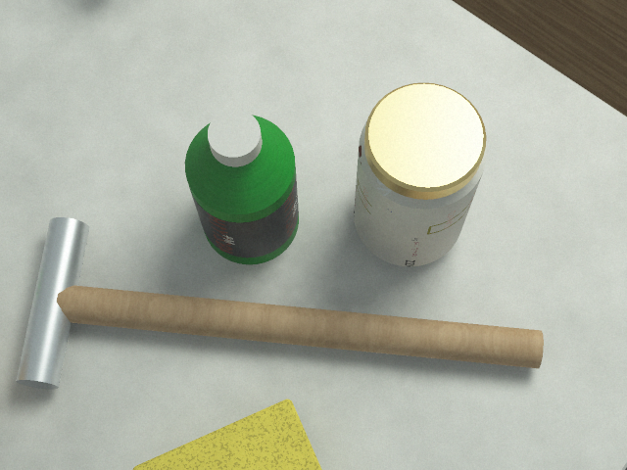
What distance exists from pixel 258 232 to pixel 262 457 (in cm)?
13.8

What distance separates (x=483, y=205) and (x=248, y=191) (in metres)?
0.19

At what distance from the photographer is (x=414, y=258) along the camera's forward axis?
2.113ft

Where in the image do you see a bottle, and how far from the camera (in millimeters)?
[244, 186], 569 millimeters

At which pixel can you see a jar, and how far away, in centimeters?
(417, 172), 54.7 centimeters

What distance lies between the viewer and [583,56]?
1021 millimetres

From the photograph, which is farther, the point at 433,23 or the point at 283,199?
the point at 433,23

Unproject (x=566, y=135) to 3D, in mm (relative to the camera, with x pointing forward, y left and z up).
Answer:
(698, -180, 71)

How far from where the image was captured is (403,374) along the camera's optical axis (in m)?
0.64

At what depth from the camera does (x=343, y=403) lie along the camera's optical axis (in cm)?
63.3

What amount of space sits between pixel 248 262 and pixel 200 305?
50 mm

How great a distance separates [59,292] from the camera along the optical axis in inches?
25.02

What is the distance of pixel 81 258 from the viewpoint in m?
0.65

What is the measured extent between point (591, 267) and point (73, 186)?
0.36m

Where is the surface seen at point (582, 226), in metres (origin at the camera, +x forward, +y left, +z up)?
(0.674, -0.185, 0.006)

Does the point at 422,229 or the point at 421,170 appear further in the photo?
the point at 422,229

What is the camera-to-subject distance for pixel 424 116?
55.9 cm

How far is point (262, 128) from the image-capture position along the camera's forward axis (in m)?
0.58

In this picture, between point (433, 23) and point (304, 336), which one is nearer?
point (304, 336)
